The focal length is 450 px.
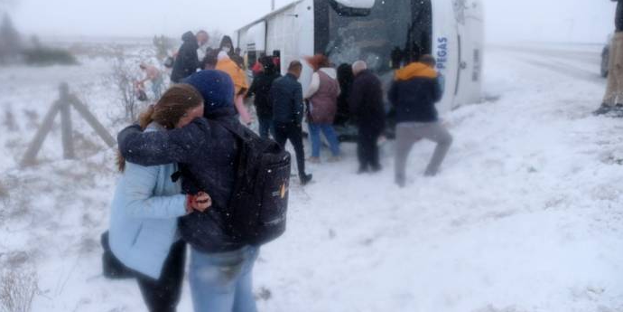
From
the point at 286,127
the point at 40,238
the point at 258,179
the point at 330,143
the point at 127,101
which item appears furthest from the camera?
the point at 127,101

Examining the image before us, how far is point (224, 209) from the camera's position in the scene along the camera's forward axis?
1.99 meters

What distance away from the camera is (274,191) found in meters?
2.00

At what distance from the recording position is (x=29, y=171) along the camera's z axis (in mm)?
6731

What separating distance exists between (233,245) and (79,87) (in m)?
5.13

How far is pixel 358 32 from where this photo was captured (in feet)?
27.0

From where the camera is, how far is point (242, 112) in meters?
5.83

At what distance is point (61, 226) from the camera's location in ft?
15.6

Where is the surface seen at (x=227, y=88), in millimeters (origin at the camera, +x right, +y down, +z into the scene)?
(-381, -309, 2071)

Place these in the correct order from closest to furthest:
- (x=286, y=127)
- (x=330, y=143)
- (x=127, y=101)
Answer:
(x=286, y=127), (x=330, y=143), (x=127, y=101)

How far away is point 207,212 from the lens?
78.6 inches

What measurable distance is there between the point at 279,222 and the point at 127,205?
68 centimetres

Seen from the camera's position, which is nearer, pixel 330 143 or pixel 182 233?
pixel 182 233

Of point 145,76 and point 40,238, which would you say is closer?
point 40,238

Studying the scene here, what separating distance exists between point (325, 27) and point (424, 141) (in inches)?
90.4

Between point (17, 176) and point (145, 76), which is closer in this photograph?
point (17, 176)

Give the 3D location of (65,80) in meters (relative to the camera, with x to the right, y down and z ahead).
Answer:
(-1.85, -0.56, 3.41)

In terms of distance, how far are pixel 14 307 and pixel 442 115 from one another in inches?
232

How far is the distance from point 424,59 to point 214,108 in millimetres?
3870

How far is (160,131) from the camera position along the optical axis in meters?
1.90

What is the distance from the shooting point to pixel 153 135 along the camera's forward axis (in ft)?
6.12

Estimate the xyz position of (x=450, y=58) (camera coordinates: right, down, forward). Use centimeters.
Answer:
(204, -143, 667)

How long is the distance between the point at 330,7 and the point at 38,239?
470 cm
